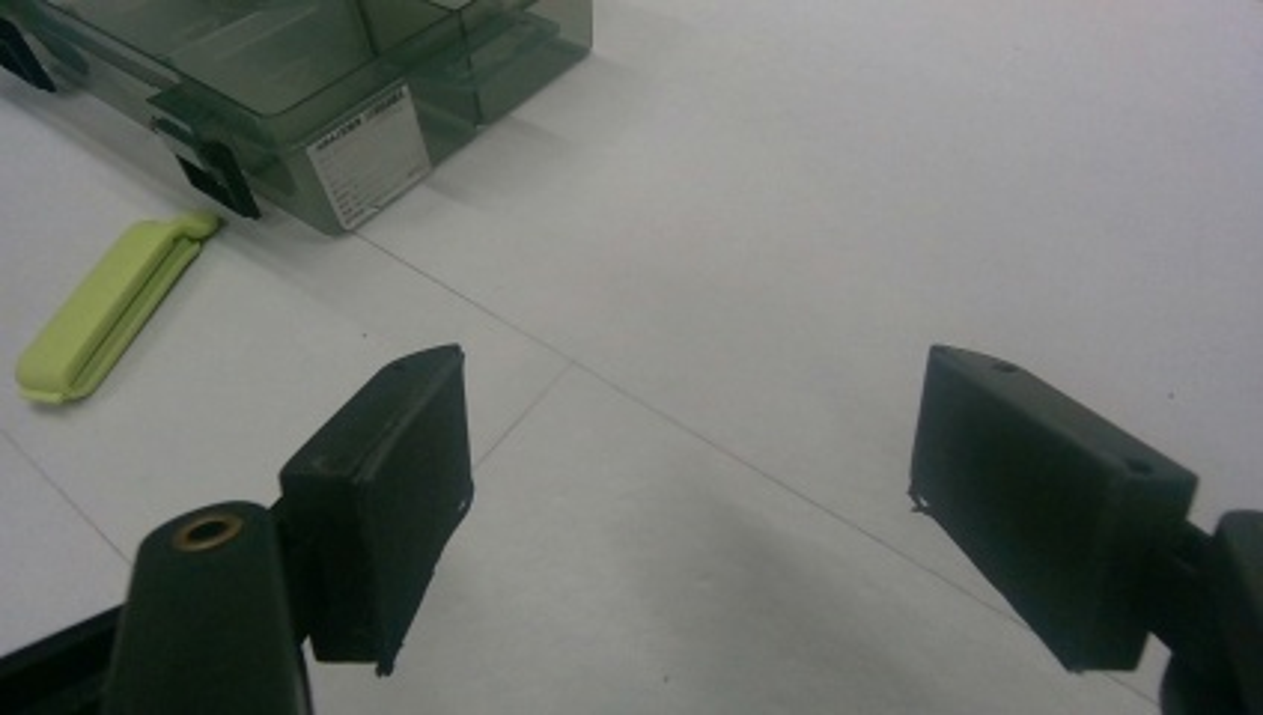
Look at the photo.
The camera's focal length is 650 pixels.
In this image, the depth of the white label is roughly 18.1 centimeters.
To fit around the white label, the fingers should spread 3.3 centimeters.
